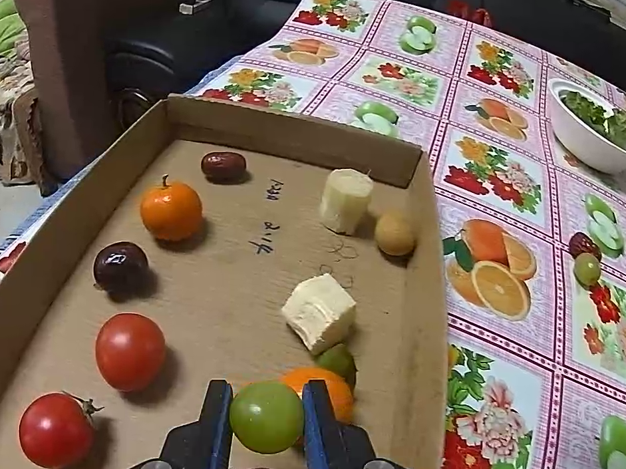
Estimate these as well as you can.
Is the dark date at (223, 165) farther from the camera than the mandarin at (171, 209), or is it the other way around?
I'd go with the dark date.
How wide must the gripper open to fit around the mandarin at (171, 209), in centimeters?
I'd say 3.5 cm.
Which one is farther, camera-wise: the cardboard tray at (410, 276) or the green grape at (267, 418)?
The cardboard tray lies farther out.
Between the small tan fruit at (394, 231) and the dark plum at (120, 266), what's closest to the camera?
The dark plum is closer to the camera.
